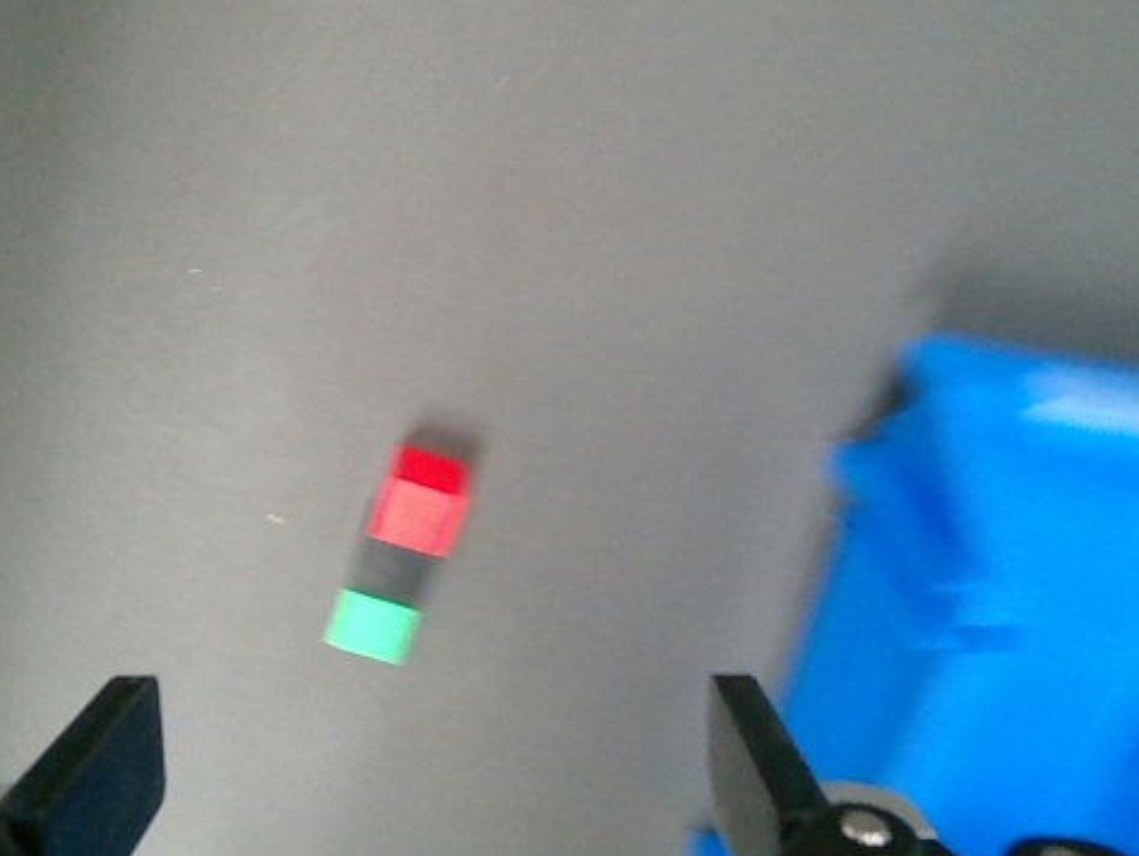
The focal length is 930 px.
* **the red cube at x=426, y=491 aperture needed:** 43 millimeters
